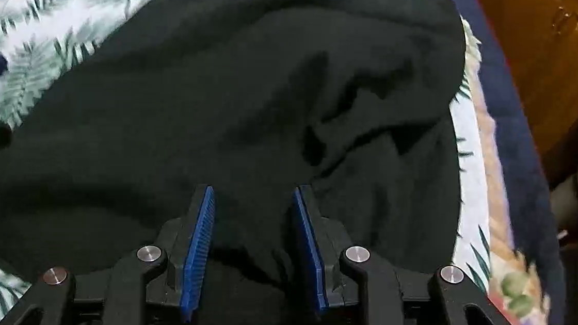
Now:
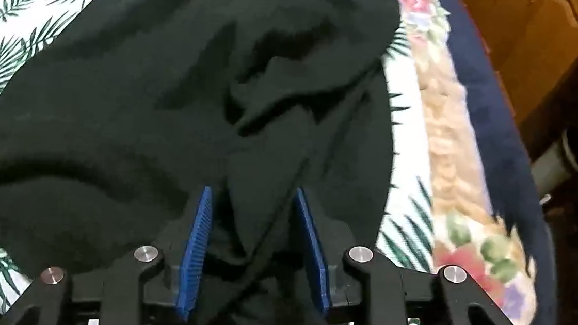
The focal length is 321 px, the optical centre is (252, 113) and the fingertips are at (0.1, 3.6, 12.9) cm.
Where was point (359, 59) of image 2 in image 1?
[434, 105]
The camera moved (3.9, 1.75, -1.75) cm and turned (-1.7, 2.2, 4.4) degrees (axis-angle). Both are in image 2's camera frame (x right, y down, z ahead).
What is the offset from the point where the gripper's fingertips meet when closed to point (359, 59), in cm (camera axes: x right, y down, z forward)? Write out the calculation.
In image 1: (434, 105)
Lens distortion: too large to triangulate
Depth by eye ≈ 20.9 cm
Right of the camera ≈ 7.3 cm
Down from the camera ≈ -3.7 cm
Offset = (right, down, depth) - fingertips = (7.3, -3.7, 20.9) - (0.1, 3.6, 12.9) = (7.2, -7.3, 8.0) cm
Between the fingers? no
